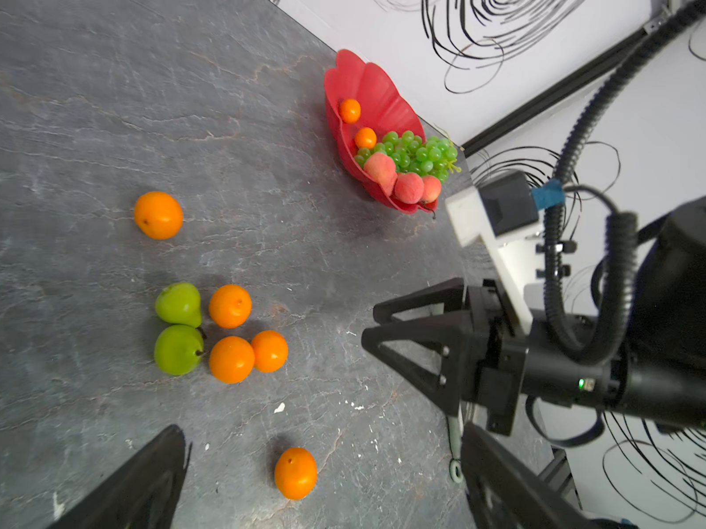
For grasp planning: is the width of the small orange at (296, 471) more than 0.06 metres? Return a boolean.
=> False
Ignoring horizontal offset, is the small orange at (296, 471) down or up from the red bowl at (358, 80) in the frame?
=> Down
is the small orange at (296, 471) closer to the camera than the red bowl at (358, 80) or farther? one word please
=> Closer
